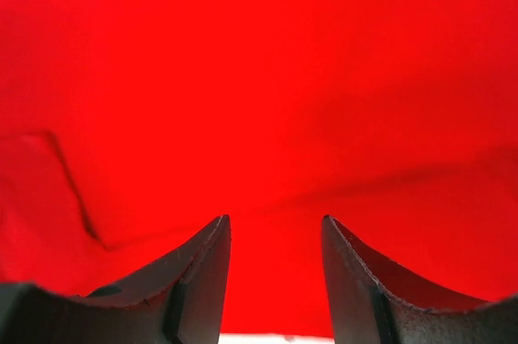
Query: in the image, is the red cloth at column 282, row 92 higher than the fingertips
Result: Yes
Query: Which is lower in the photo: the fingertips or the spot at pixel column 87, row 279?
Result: The spot at pixel column 87, row 279
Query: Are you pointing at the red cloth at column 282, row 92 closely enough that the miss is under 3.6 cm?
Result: Yes
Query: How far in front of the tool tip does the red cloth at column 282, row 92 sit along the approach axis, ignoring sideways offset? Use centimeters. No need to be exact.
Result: Approximately 12 cm
